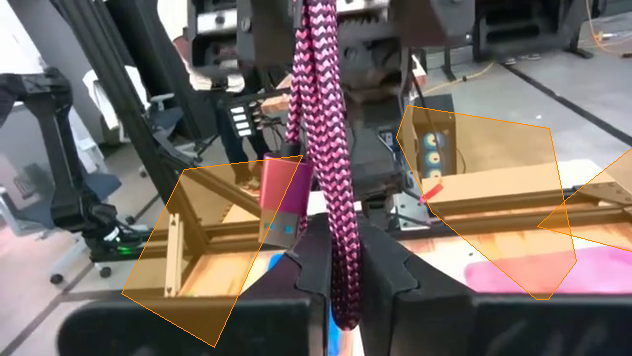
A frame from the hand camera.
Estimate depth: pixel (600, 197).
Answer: 1.6 ft
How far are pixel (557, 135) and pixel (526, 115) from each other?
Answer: 1.4 ft
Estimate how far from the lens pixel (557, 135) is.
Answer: 7.4 ft
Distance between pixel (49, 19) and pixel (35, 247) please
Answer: 7.7 ft
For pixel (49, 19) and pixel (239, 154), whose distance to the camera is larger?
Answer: pixel (49, 19)
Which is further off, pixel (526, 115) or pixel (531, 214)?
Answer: pixel (526, 115)
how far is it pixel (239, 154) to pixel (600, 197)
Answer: 7.6 ft
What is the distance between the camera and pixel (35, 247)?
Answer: 8.7 ft
